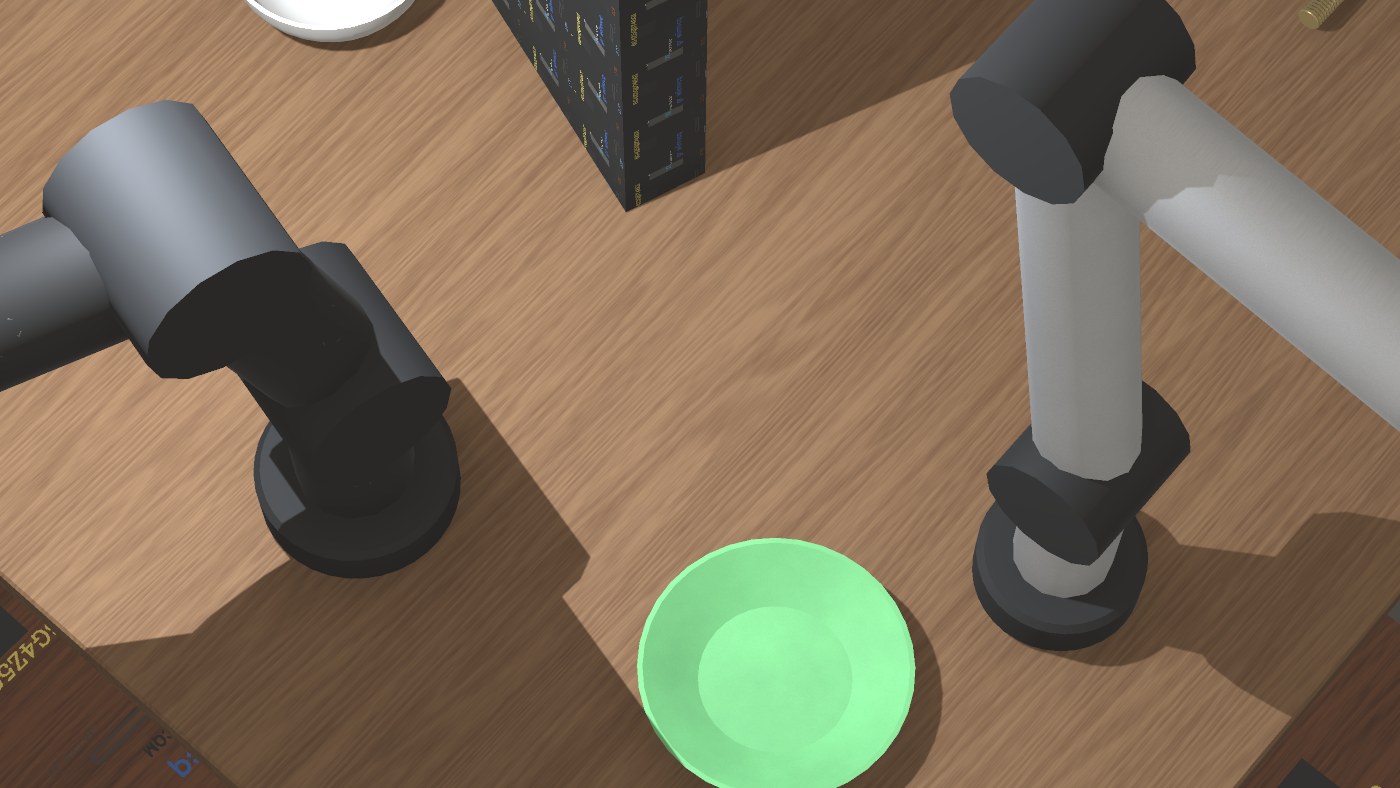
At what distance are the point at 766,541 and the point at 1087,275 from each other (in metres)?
0.381

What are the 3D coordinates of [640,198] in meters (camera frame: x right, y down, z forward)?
(-0.036, -0.117, 1.880)

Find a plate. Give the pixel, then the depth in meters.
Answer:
(776, 666), 1.760 meters

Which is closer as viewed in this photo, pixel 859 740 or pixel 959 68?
pixel 859 740

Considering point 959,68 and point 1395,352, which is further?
point 959,68

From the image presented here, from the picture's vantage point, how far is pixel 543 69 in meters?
1.907

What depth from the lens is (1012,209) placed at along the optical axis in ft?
6.197

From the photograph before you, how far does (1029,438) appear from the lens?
162.6 centimetres

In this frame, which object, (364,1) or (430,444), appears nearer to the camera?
(430,444)

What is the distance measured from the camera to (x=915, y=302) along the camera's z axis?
1.862 m

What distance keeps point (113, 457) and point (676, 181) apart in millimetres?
372

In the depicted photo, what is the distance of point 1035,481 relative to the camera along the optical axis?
1606mm

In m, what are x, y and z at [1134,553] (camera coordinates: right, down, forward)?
(0.244, 0.089, 1.757)

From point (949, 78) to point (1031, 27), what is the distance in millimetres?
586

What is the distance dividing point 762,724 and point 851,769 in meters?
0.061

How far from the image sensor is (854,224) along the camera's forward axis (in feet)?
6.180

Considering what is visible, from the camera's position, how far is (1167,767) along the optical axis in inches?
68.50

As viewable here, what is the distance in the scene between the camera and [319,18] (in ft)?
6.357
